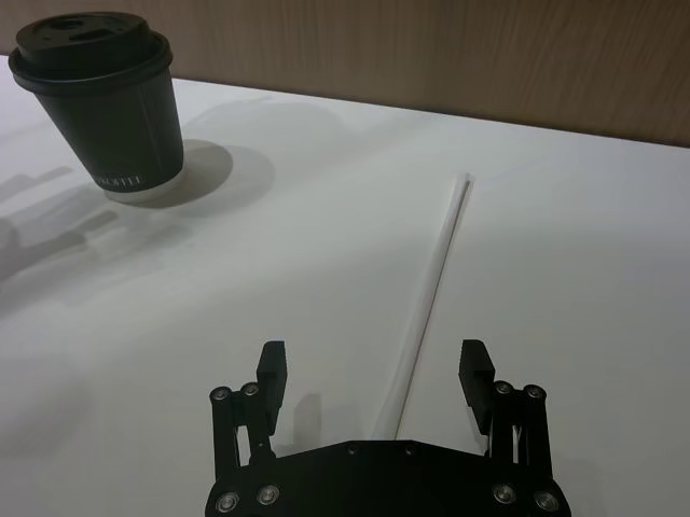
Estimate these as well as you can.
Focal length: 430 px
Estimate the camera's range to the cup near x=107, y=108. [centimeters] The cup near x=107, y=108 sits about 24.7cm away.
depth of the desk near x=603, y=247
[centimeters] 28.2cm from the camera.
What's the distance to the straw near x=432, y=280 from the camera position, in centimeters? That's 26.0cm.
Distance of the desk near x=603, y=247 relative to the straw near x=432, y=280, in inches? roughly 4.9in
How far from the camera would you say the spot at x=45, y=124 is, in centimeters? 39.2cm.
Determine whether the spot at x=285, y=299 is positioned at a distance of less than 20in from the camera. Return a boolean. True
